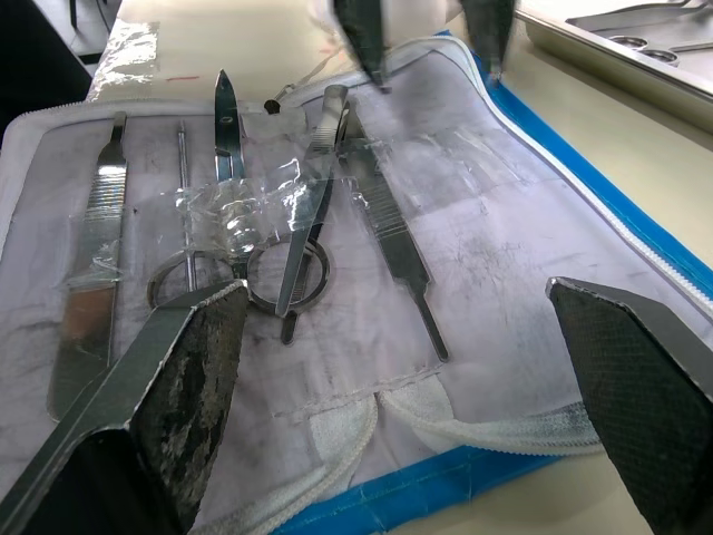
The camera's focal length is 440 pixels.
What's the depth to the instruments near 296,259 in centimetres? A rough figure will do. approximately 11 centimeters
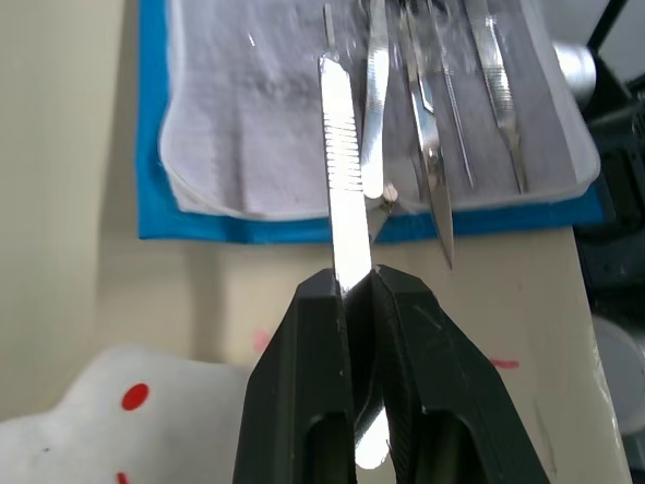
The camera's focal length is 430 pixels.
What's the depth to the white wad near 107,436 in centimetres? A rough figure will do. approximately 12 centimeters
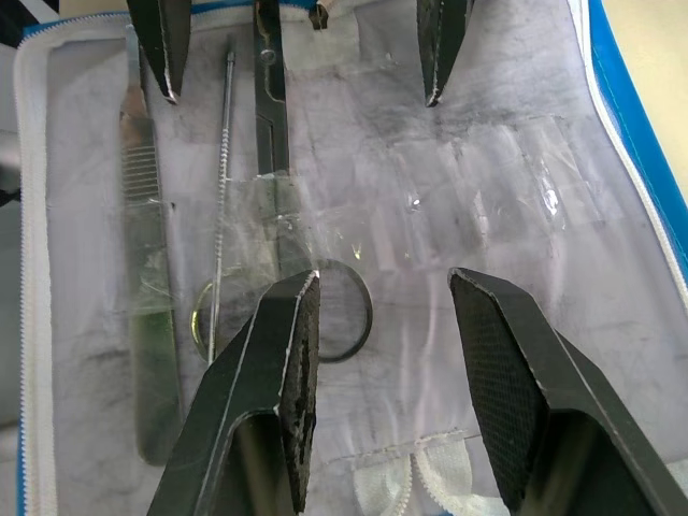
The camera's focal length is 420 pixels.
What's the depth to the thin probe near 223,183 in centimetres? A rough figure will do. approximately 12 centimeters
